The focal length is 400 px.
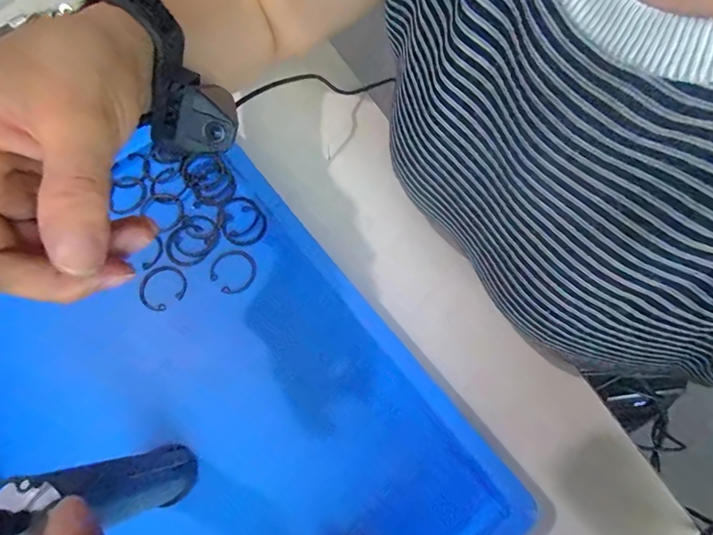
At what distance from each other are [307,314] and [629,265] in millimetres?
218

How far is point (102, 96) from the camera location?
14.8cm

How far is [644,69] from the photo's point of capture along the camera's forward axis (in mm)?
137

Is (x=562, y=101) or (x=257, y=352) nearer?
(x=562, y=101)

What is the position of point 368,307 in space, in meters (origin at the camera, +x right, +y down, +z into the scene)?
(0.009, 0.032, 0.318)

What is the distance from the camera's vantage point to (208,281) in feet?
1.044

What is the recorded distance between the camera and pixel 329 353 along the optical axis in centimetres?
31.4

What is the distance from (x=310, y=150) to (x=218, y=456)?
0.259 metres

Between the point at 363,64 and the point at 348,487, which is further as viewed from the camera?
the point at 363,64

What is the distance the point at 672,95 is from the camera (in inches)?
5.33

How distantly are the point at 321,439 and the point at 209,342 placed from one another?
113mm

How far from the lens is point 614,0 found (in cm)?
13.6

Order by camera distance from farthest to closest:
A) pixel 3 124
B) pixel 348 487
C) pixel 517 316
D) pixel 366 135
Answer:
pixel 366 135 > pixel 348 487 > pixel 517 316 > pixel 3 124

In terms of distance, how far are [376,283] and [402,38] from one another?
0.173 meters

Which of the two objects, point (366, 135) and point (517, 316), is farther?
point (366, 135)

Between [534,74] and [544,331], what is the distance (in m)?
0.138

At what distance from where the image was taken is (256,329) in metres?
0.317

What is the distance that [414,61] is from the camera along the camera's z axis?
0.809 feet

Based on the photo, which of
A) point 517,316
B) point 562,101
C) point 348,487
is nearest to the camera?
point 562,101

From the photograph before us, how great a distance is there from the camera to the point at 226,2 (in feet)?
1.001

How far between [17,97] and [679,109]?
22.7 centimetres

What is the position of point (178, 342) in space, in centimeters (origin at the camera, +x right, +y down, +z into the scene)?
(-13.7, 5.8, 30.6)

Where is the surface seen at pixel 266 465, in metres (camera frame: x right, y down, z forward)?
(-0.065, 0.144, 0.290)
